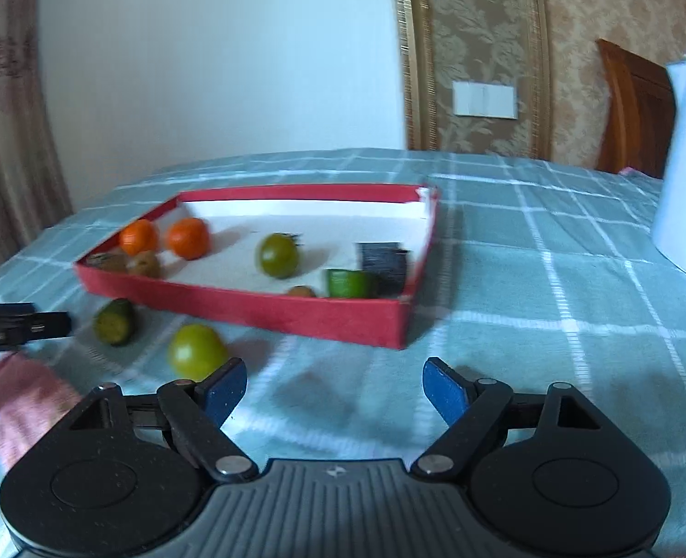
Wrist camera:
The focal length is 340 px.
Which is farther away in this picture, the spot at pixel 458,176 or the spot at pixel 404,451? Use a full sentence. -> Comparing how far the spot at pixel 458,176 and the spot at pixel 404,451 are from the camera, the farther is the spot at pixel 458,176.
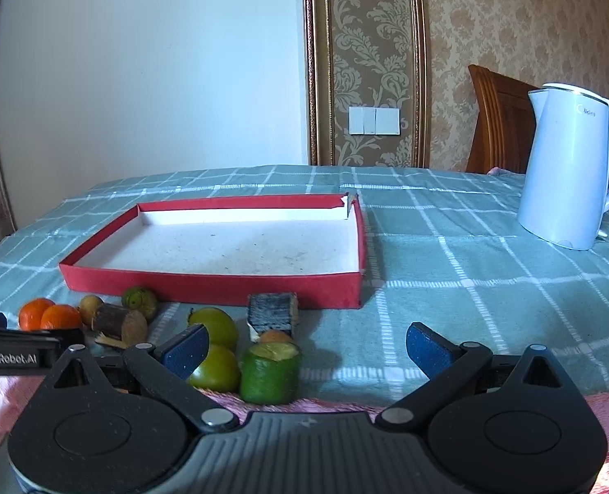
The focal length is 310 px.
Which is farther away in this picture, the spot at pixel 566,227 or the spot at pixel 493,100? Use a full sentence. -> Comparing how far the spot at pixel 566,227 and the spot at pixel 493,100 are from the camera, the farther is the spot at pixel 493,100.
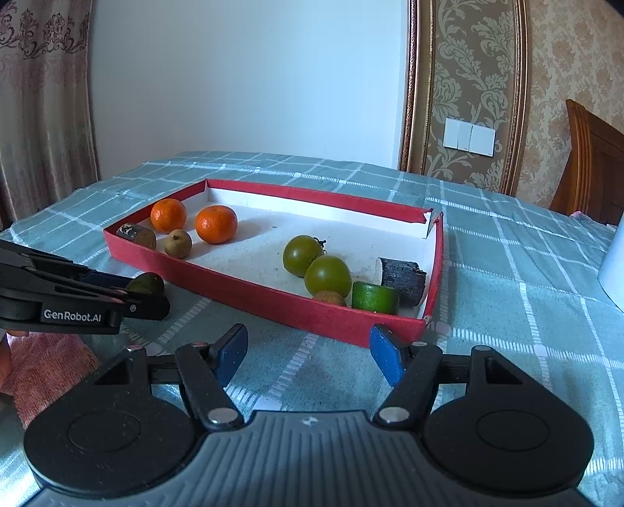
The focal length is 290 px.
Which is farther away in this picture, the spot at pixel 79,143 or the spot at pixel 301,432? Use a full sentence. -> Comparing how far the spot at pixel 79,143 and the spot at pixel 301,432 are from the camera, the farther is the spot at pixel 79,143.
